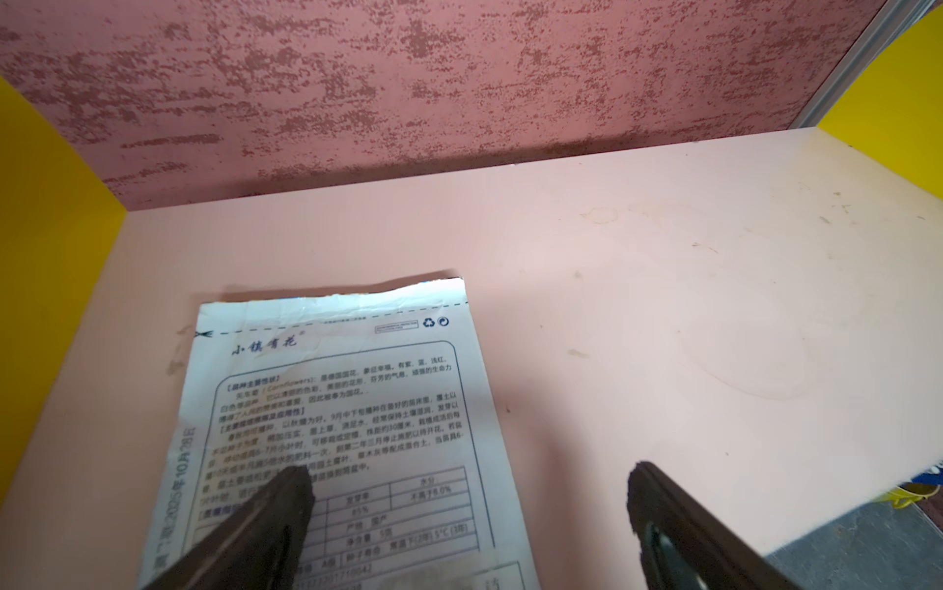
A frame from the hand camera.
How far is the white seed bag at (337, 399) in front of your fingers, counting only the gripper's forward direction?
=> roughly 2.4 cm
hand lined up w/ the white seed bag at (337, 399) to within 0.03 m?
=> no
